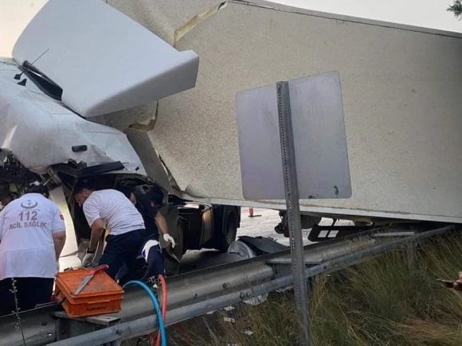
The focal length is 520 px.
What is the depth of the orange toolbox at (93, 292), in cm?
245.3
